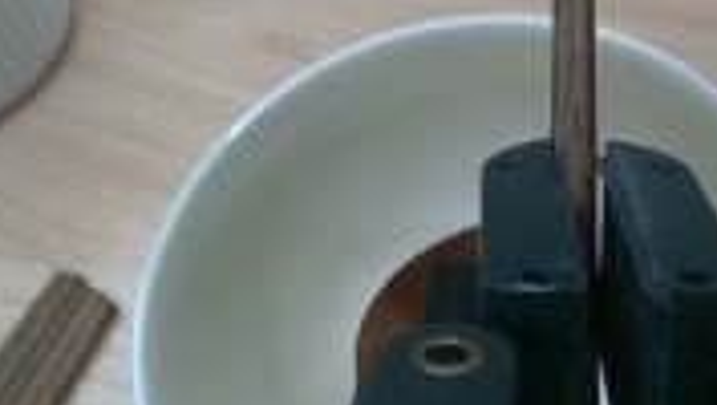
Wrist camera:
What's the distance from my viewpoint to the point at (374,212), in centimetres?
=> 20.9
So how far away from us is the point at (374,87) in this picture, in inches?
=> 7.6
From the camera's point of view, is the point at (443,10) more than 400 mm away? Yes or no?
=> no
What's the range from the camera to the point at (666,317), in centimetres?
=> 7.2
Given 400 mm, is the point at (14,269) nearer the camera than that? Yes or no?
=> yes
